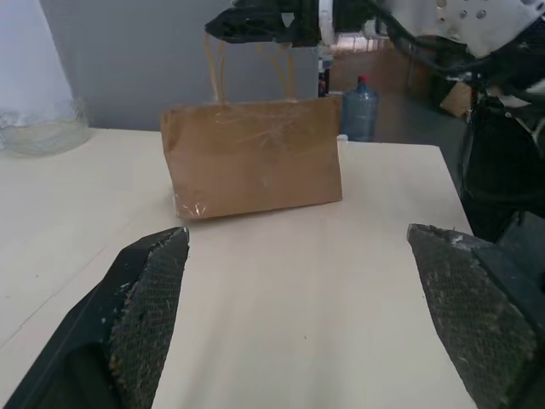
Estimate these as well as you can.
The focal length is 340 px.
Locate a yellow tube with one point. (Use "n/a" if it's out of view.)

n/a

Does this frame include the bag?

Yep.

